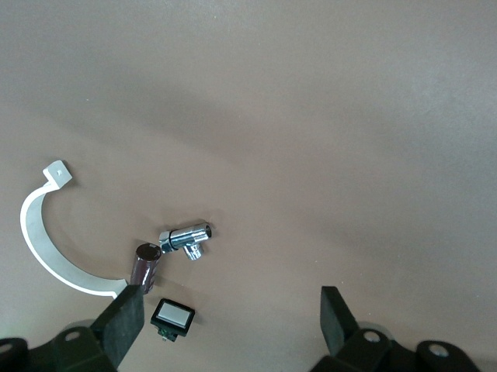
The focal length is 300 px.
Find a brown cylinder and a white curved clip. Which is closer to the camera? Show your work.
Brown cylinder: at (146, 263), depth ~ 35.2 cm
White curved clip: at (46, 248), depth ~ 39.0 cm
Comparison: 35.2 < 39.0
Closer to the camera: brown cylinder
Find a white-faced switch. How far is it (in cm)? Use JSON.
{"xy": [172, 318], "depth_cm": 39.0}
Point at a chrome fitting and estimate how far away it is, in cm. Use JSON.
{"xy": [186, 238], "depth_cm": 33.5}
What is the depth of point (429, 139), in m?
0.27
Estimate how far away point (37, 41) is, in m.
0.29
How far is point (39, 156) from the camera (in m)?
0.34
